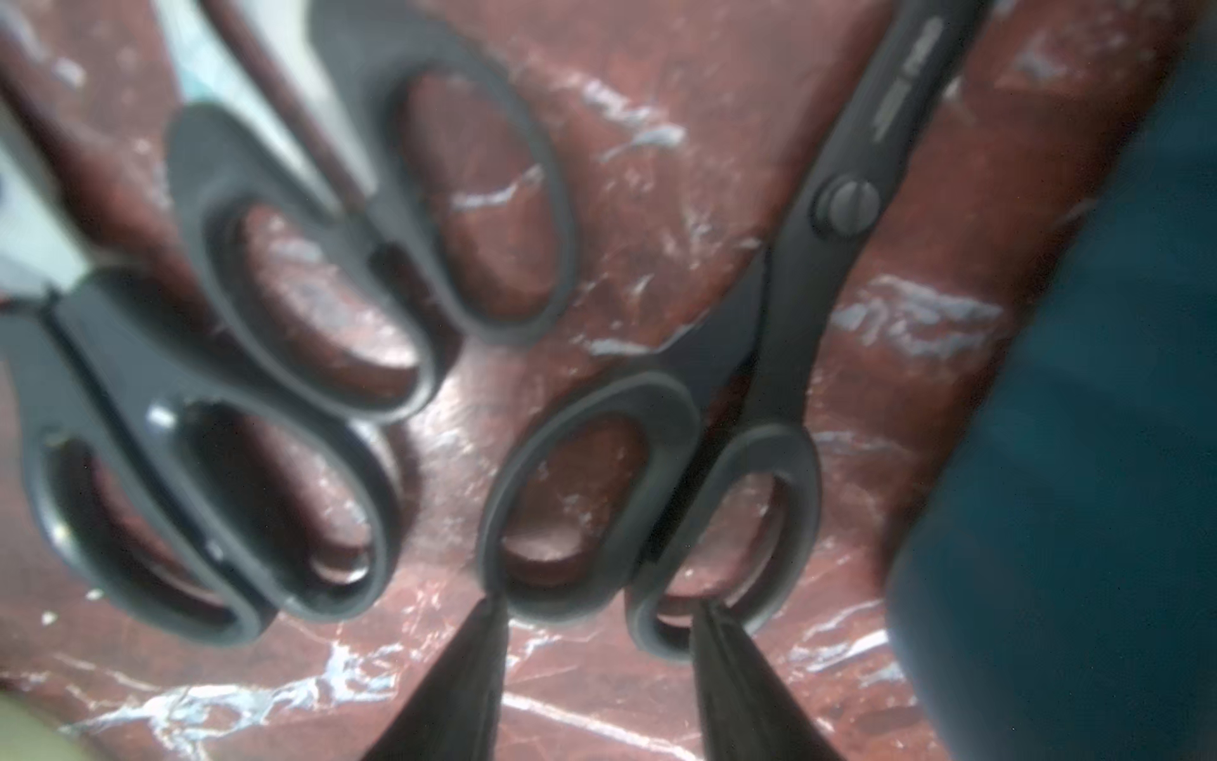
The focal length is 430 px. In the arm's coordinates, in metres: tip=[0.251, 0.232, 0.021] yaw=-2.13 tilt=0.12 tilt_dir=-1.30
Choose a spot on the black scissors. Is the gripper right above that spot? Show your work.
Black scissors: at (133, 397)
Spot straight below the gripper: (599, 604)
Error right in the picture: about -0.079 m
Error up in the picture: about 0.052 m
Picture right, in the arm's axes = (cos(yaw), sin(yaw)) = (cos(-2.13), sin(-2.13)) = (-0.531, -0.848)
Picture up, in the arm's axes = (-sin(yaw), cos(yaw)) = (0.848, -0.531)
Move = error right * picture right + error up * picture up = -0.079 * (-0.531, -0.848) + 0.052 * (0.848, -0.531) = (0.086, 0.039) m
Target = tip + move = (0.251, 0.232) + (0.086, 0.039) = (0.337, 0.271) m
Distance to move = sqrt(0.086^2 + 0.039^2) = 0.094 m
Lined up (within 0.02 m)? 0.094 >= 0.02, so no
